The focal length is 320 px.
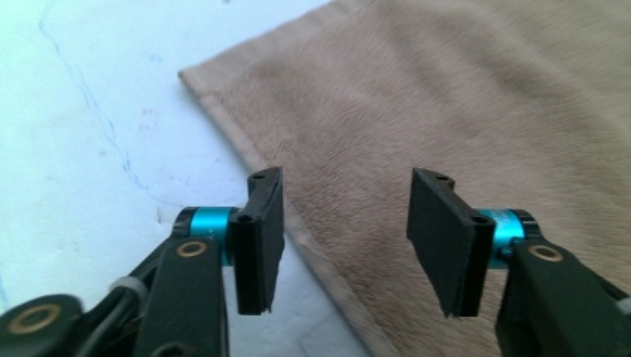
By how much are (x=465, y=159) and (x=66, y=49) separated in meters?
0.200

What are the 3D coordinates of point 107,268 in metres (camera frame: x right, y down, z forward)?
(-0.074, 0.032, 0.113)

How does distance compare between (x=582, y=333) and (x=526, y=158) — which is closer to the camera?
(x=582, y=333)

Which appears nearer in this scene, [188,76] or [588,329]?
[588,329]

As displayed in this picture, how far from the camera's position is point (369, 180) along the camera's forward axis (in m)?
0.118

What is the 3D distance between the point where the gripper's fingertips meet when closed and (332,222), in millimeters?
15

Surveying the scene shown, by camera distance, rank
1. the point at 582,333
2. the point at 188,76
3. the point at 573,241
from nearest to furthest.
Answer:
the point at 582,333 < the point at 573,241 < the point at 188,76

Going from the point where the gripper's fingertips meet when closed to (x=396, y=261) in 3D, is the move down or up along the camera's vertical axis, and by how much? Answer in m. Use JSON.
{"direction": "down", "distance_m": 0.023}

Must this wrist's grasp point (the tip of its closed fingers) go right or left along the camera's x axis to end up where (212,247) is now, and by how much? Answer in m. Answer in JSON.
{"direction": "left", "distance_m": 0.032}

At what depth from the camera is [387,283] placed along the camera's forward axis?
11.4 centimetres

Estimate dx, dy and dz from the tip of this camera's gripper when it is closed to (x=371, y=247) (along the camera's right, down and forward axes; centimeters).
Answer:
(1.1, 1.8, 0.6)

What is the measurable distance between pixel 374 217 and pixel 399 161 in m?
0.024

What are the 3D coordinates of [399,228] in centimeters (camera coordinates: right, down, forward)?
(3.1, 1.8, 12.0)

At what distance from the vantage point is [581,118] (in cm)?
14.5

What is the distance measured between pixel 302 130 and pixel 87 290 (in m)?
0.100

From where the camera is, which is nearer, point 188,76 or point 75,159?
point 75,159

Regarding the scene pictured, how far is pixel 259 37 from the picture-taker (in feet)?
0.568

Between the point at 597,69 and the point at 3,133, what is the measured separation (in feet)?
0.936

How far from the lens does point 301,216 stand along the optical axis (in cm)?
12.4

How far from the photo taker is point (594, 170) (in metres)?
0.126

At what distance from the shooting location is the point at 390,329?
10.7 centimetres

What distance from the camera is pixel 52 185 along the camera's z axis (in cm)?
12.8

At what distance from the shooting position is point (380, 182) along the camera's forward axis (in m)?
0.118

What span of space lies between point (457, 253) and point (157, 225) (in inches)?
4.11

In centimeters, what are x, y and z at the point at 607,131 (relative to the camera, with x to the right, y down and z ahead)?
(13.2, -2.1, 14.4)

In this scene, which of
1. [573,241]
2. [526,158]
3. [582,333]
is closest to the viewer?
[582,333]
